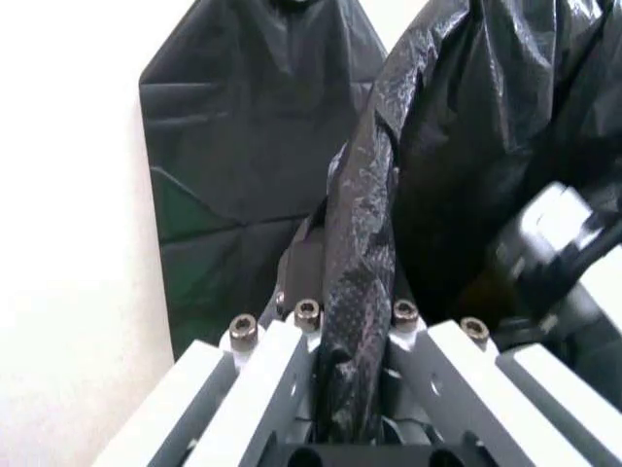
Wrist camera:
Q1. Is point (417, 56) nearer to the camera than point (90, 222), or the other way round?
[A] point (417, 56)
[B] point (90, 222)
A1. A

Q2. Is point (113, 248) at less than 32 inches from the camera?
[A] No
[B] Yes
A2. B

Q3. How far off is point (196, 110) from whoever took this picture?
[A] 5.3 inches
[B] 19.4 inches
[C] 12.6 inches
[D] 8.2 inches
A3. C

